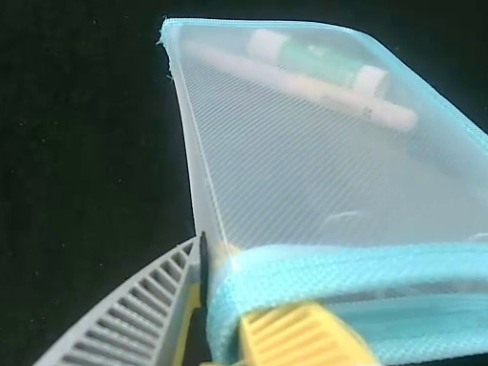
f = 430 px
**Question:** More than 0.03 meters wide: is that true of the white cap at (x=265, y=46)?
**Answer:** no

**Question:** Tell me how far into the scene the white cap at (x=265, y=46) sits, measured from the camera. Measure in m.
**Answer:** 0.260

